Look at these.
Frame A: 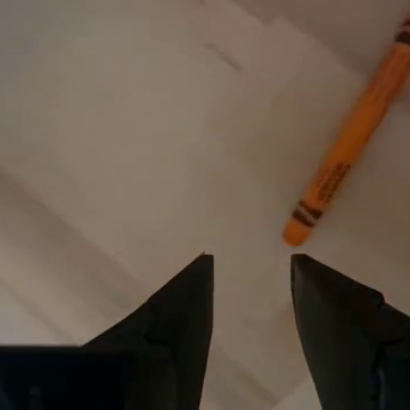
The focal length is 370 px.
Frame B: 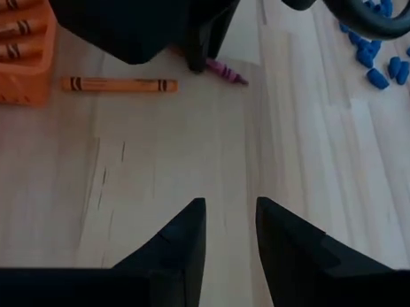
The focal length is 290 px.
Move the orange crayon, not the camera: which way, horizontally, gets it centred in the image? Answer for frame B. Right
